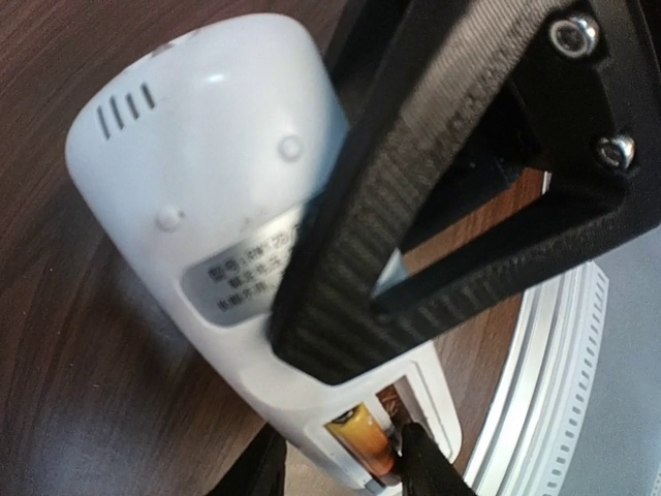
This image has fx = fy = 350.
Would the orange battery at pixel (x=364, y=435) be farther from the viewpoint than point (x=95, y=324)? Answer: No.
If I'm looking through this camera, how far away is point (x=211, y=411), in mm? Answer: 144 mm.
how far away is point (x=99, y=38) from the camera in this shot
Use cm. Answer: It's about 15.1 cm away.
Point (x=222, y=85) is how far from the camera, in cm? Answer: It's 3.9 cm away.
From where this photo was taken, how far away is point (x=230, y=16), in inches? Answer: Estimated at 7.3 in.
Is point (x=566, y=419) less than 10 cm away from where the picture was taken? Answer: No.
